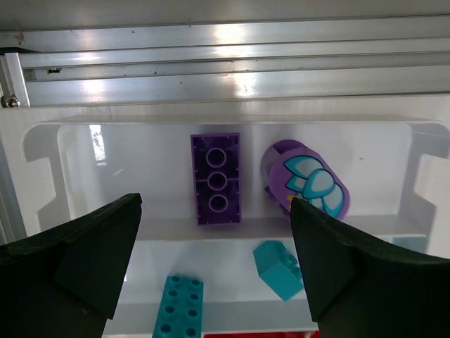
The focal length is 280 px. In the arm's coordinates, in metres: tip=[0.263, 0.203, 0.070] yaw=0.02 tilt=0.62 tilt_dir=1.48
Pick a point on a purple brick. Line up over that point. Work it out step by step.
Purple brick: at (216, 179)
Where the gripper would land: (212, 182)
Error right in the picture ≈ 0.003 m
Error up in the picture ≈ 0.001 m
Picture right, in the arm's axes = (cos(yaw), sin(yaw)) = (cos(0.02), sin(0.02)) = (1.000, 0.020)
Picture up, in the arm's axes = (-sin(yaw), cos(yaw)) = (-0.020, 1.000)
Move = error right · picture right + error up · picture up = 0.003 · (1.000, 0.020) + 0.001 · (-0.020, 1.000) = (0.003, 0.001) m
New position = tip + move = (0.263, 0.203) + (0.003, 0.001) = (0.266, 0.204) m
Distance to move = √(0.003² + 0.001²) = 0.003 m
Lined up before the move (within 0.02 m)? 0.003 < 0.02, so yes
